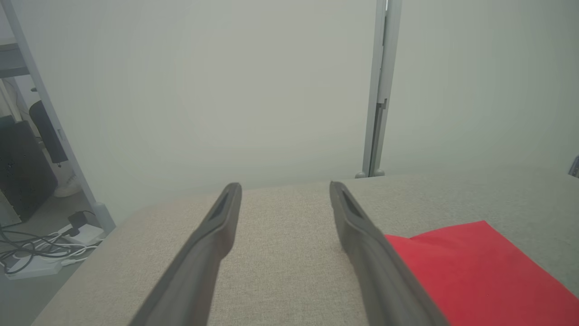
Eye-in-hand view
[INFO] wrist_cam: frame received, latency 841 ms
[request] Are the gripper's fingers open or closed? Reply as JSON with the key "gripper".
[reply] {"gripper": "open"}
[request] Need the farther of the spot @ (479, 271) and the spot at (198, 141) from the camera.
[reply] spot at (198, 141)
[request] Depth estimate for the spot at (338, 58), please. [cm] Number only.
[reply] 68
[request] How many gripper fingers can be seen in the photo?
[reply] There are two gripper fingers.
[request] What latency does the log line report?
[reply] 841 ms
[request] Estimate how far the spot at (175, 165) lies from the spot @ (479, 271) in the physical scene. [cm] Number only.
[reply] 79
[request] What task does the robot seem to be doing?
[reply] Probably handling or folding a red cloth
